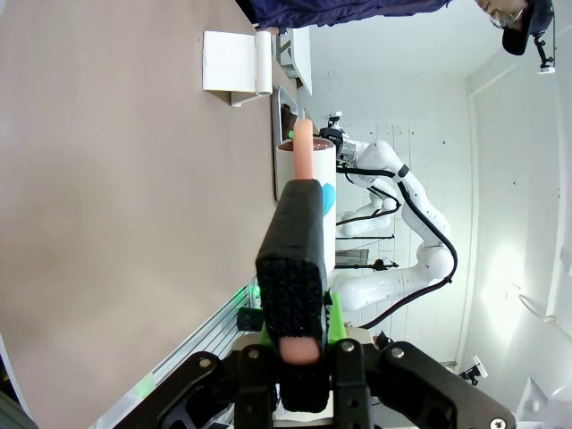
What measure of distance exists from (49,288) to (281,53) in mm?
1673

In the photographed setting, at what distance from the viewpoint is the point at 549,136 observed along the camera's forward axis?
1822 mm

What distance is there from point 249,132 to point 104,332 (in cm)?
53.3

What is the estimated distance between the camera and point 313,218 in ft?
0.349

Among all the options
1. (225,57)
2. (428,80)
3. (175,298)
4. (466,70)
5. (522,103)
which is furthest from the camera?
(428,80)

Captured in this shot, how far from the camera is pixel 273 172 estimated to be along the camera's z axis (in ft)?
2.930

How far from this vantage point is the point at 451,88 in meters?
3.357

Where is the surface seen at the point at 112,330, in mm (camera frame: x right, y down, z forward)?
(-172, 94, 266)

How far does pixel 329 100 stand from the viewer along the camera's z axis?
12.432 feet

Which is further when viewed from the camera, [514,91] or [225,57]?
[514,91]

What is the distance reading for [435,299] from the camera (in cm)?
384.0

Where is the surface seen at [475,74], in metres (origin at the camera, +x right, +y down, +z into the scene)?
(2.103, -1.800, 2.988)

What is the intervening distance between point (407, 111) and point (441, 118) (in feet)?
1.414

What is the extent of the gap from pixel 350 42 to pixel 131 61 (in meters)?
3.249

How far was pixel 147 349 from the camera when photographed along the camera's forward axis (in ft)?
1.051

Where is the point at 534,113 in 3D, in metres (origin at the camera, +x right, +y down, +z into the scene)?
(1.967, -0.954, 1.976)

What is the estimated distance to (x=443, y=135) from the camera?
3501 millimetres

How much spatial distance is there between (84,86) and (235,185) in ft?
1.282

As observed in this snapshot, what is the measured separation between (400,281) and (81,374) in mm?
955

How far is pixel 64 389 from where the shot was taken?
195 millimetres

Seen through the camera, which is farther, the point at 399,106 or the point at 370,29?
the point at 399,106

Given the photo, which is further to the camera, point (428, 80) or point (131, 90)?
point (428, 80)

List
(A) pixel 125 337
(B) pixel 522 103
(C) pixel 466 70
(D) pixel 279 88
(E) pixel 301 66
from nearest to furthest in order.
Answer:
(A) pixel 125 337 < (D) pixel 279 88 < (E) pixel 301 66 < (B) pixel 522 103 < (C) pixel 466 70
